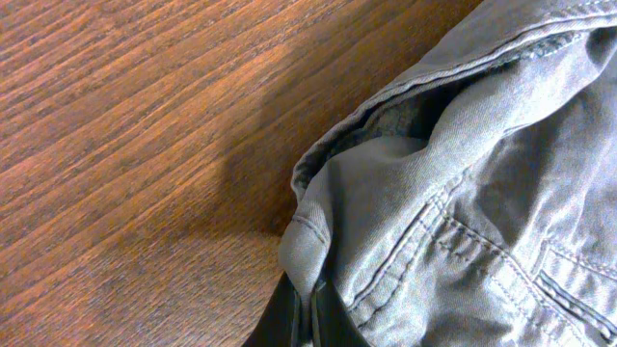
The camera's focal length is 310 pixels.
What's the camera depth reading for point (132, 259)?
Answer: 0.102 m
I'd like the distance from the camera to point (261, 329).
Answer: 0.061 m
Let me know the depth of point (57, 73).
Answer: 0.094 m
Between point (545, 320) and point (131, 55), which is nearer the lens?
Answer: Point (131, 55)
